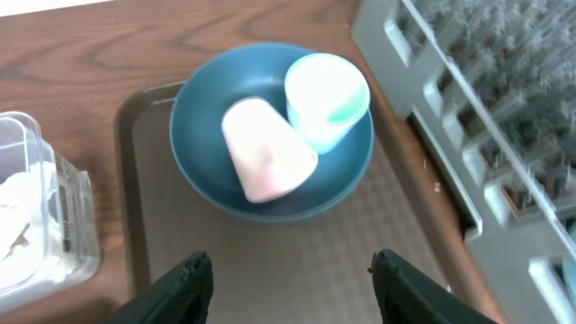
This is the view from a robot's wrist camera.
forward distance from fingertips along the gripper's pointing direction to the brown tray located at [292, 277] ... 0.133 metres
